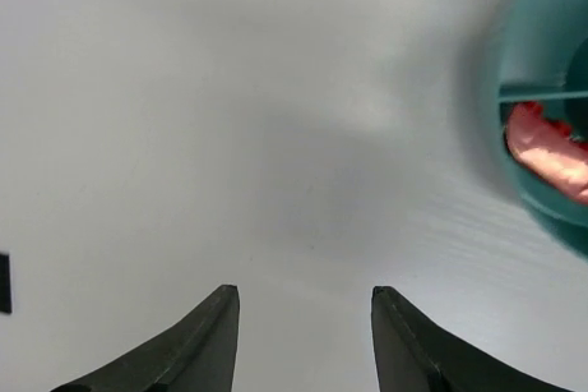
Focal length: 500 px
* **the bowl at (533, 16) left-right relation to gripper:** Right
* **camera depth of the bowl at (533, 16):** 0.232 meters
